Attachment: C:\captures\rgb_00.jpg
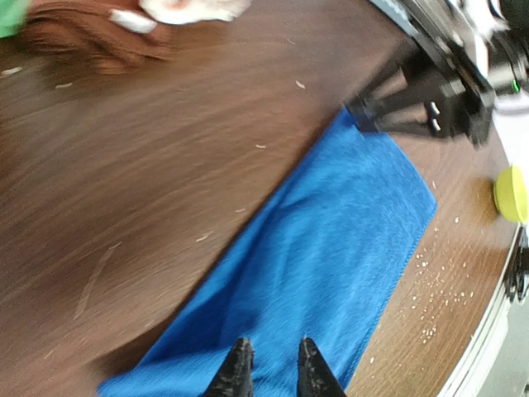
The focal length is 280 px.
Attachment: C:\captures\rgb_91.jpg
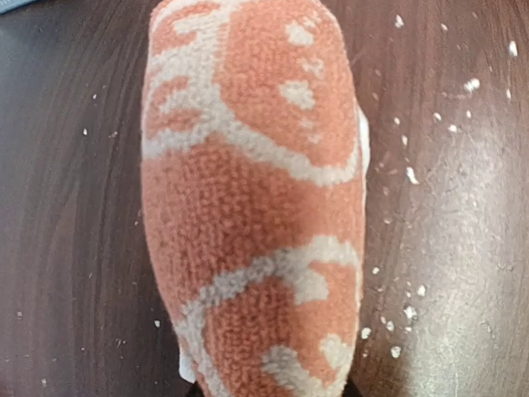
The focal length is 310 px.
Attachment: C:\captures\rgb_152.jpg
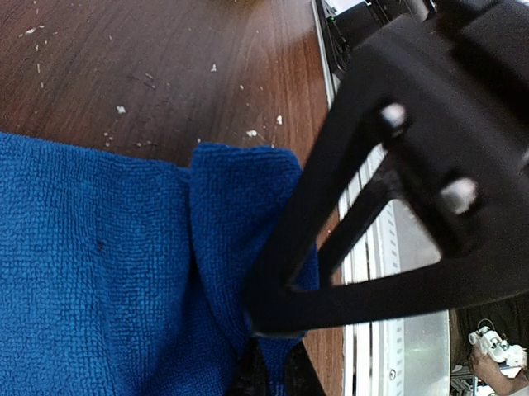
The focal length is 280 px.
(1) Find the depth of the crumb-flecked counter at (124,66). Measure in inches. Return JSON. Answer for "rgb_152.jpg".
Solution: {"answer_in": 3.6}
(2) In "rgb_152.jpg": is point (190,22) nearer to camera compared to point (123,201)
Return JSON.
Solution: {"answer": false}
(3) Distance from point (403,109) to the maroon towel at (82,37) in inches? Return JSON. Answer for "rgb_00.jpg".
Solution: {"answer_in": 9.0}
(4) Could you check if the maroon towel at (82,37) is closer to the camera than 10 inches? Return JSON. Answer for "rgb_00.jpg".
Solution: {"answer": true}
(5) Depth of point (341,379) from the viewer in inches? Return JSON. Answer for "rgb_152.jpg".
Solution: {"answer_in": 5.9}
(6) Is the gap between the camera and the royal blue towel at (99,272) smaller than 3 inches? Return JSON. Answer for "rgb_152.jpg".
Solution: {"answer": true}
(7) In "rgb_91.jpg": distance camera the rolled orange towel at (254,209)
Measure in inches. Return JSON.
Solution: {"answer_in": 2.0}
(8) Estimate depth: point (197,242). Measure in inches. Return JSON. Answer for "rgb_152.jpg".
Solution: {"answer_in": 3.0}
